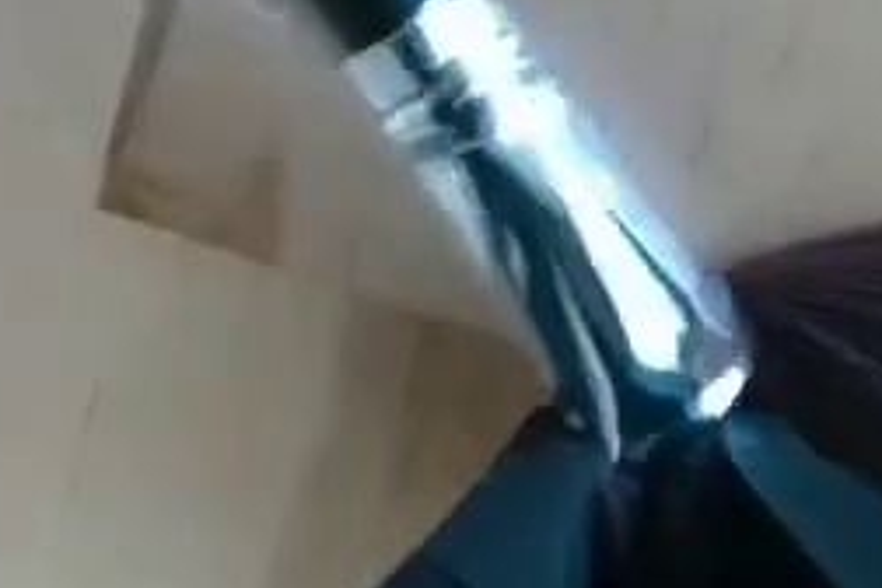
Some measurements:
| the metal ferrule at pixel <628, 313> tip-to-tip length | 4 cm |
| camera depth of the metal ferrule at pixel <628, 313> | 9 cm |
